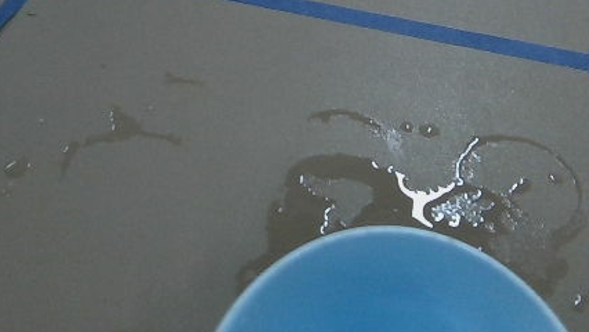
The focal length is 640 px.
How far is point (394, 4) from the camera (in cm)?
30.2
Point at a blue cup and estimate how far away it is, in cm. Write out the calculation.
Position in the image: (481, 329)
Endpoints: (226, 316), (555, 316)
Size in pixels = 555 − 226 = 329 px
Actual size ≈ 8.3 cm
Distance from the camera = focal length × actual size ÷ size in pixels = 640 × 8.3 ÷ 329 = 16.1 cm
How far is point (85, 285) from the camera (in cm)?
21.4
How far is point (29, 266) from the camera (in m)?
0.217
